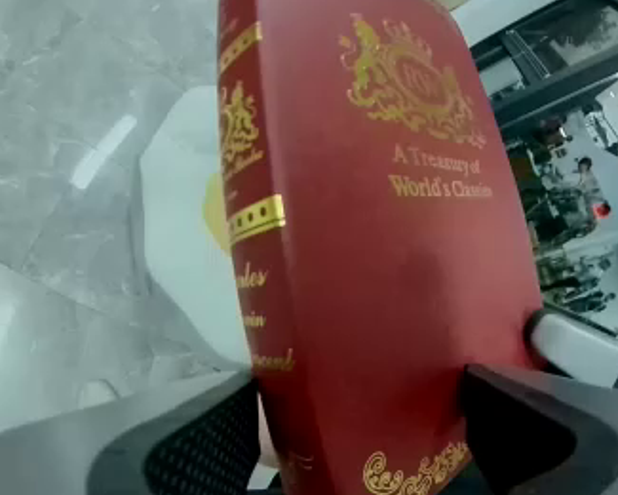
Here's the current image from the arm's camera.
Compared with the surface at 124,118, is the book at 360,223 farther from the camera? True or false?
false

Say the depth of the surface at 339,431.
Approximately 0.088 m.

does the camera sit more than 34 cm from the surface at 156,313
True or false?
true

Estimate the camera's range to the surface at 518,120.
Its depth is about 1.294 m.

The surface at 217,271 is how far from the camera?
The surface at 217,271 sits about 0.753 m away.

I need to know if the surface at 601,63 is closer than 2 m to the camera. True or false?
true

